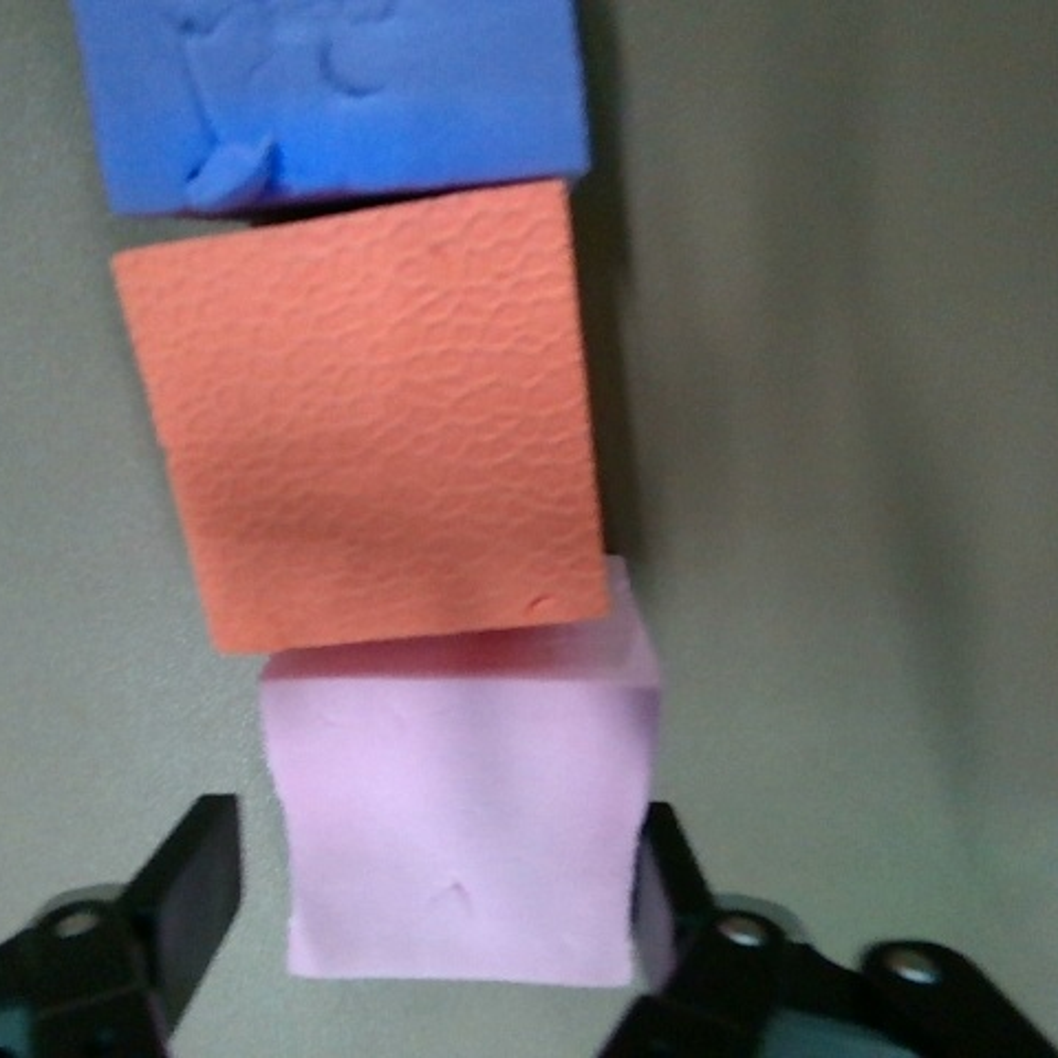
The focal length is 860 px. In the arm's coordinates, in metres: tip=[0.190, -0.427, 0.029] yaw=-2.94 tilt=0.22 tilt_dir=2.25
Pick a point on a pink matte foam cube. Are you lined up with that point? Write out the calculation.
Pink matte foam cube: pixel (455, 821)
Where the gripper would land: (436, 861)
Gap right in the image ≈ 0.003 m
Gap up in the image ≈ 0.025 m
Image right, in the arm's axes = (cos(yaw), sin(yaw)) = (cos(-2.94), sin(-2.94)) = (-0.980, -0.200)
Image up, in the arm's axes = (-sin(yaw), cos(yaw)) = (0.200, -0.980)
Move = gap right × image right + gap up × image up = 0.003 × (-0.980, -0.200) + 0.025 × (0.200, -0.980) = (0.002, -0.025) m
Target = tip + move = (0.190, -0.427) + (0.002, -0.025) = (0.192, -0.452) m
Distance to move = √(0.002² + (-0.025)²) = 0.025 m
Lined up (within 0.02 m)? 0.025 ≥ 0.02, so no
